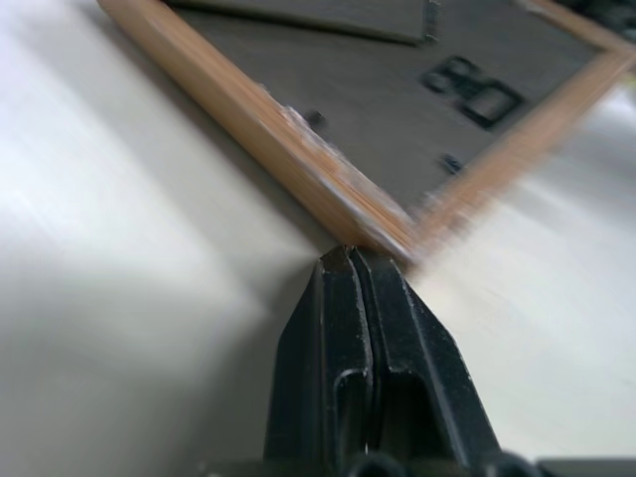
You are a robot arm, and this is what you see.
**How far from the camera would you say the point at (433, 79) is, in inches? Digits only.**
5.2

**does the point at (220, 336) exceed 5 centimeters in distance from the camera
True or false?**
true

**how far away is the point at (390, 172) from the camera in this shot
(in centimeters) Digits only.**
10.4

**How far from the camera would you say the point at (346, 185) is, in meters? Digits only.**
0.092

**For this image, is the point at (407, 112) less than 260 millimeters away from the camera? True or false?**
true

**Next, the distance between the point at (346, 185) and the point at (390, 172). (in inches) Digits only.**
0.7

